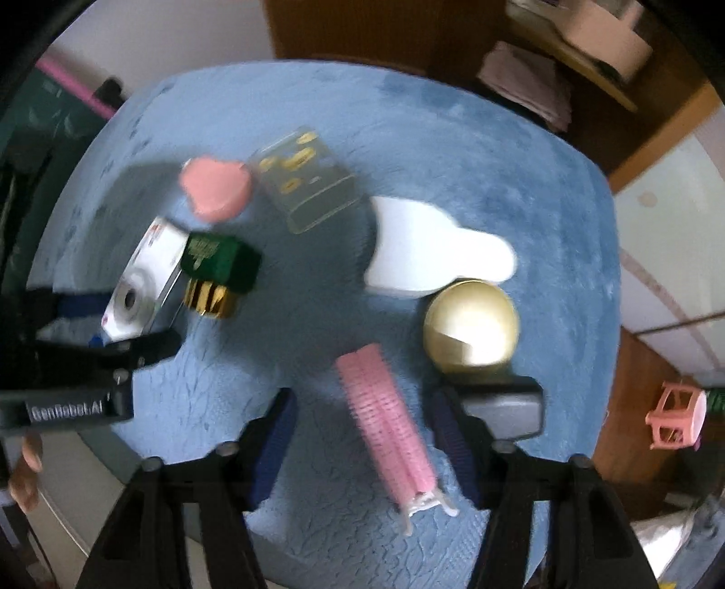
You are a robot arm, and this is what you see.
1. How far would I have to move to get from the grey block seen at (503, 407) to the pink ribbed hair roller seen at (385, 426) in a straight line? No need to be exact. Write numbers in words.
Six centimetres.
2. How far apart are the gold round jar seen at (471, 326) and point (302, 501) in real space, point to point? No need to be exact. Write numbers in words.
Thirteen centimetres.
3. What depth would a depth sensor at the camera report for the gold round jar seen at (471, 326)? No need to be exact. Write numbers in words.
Thirteen centimetres.
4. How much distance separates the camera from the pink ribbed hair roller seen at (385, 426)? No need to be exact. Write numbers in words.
Twelve centimetres.
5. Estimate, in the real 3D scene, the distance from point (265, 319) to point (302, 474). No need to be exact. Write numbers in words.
Nine centimetres.
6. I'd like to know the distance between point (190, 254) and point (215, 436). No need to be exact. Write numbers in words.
Ten centimetres.
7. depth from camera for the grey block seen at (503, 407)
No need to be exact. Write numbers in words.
Twelve centimetres.
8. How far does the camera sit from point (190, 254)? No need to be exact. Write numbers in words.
Twelve centimetres.
